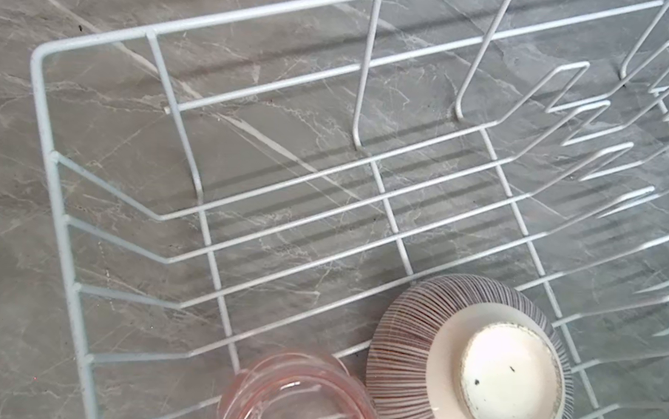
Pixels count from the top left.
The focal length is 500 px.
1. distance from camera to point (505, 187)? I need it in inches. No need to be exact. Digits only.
14
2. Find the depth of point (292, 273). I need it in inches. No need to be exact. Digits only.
12
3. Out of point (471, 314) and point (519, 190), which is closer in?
point (471, 314)
